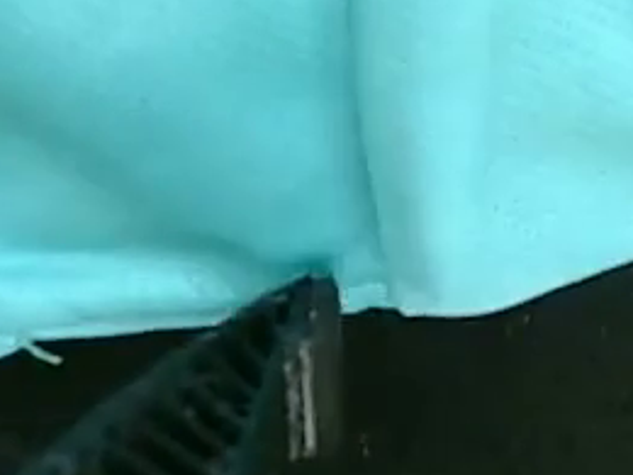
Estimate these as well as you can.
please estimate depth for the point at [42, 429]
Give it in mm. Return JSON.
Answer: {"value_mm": 174}
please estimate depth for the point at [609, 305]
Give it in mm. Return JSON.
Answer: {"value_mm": 167}
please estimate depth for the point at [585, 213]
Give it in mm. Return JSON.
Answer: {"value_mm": 138}
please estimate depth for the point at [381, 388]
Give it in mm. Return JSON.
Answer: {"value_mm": 177}
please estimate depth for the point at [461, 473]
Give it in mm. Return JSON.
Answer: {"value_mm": 184}
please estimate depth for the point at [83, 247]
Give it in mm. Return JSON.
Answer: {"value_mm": 144}
